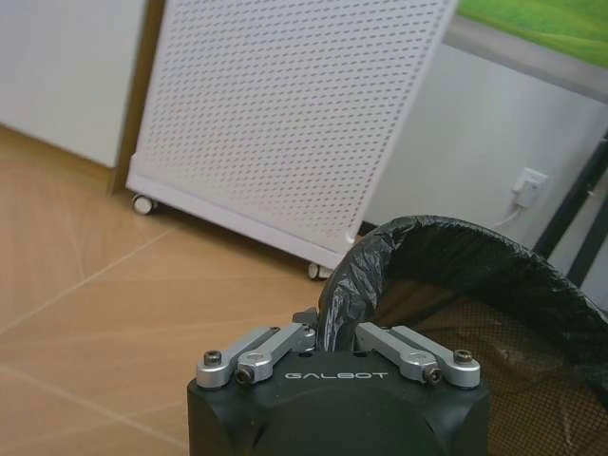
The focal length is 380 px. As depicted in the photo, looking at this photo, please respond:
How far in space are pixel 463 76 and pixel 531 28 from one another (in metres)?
0.23

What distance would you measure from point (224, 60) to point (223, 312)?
515 mm

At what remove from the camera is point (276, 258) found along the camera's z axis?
3.164 ft

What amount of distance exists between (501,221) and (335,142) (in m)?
0.81

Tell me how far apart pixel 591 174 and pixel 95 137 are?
1364 mm

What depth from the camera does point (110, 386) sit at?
46.7 cm

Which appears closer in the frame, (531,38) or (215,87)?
(215,87)

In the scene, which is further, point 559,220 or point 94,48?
point 559,220

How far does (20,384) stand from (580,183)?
136.8cm

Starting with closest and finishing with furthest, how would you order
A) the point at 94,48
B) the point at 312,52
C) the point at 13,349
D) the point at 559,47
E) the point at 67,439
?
the point at 67,439 < the point at 13,349 < the point at 312,52 < the point at 94,48 < the point at 559,47

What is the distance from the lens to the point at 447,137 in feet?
4.11

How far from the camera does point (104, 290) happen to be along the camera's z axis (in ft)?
2.05

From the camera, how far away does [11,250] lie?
0.63m

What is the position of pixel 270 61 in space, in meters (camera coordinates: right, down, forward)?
(-0.074, -0.354, 0.765)

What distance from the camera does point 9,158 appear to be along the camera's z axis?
945mm

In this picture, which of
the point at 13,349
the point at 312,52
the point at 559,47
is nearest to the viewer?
the point at 13,349

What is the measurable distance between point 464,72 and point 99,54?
3.415 ft

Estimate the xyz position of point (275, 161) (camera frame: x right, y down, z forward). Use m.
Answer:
(-0.069, -0.158, 0.826)

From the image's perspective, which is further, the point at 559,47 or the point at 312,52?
the point at 559,47

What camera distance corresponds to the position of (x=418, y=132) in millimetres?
1263

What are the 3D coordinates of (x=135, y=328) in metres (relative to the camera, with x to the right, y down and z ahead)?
(-0.263, 0.146, 0.573)

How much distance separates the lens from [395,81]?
0.74 m

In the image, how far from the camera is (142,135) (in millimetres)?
858
